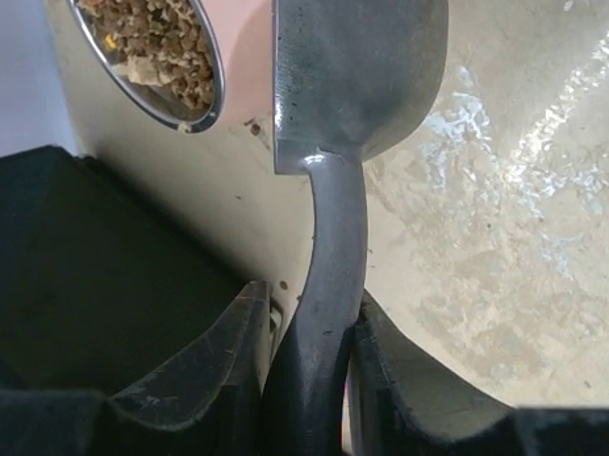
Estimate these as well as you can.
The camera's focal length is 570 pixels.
1. how much deeper in the frame is pixel x=172, y=203 than pixel x=321, y=132
45.2 centimeters.
2. If you measured from the camera, would pixel x=564, y=162 or pixel x=247, y=430 be closer?
Pixel x=247, y=430.
3. Depth check: which is nearer the camera, pixel x=287, y=103 or pixel x=103, y=195?
Pixel x=287, y=103.
4. camera to pixel x=136, y=398 distance pls
7.4 centimeters.
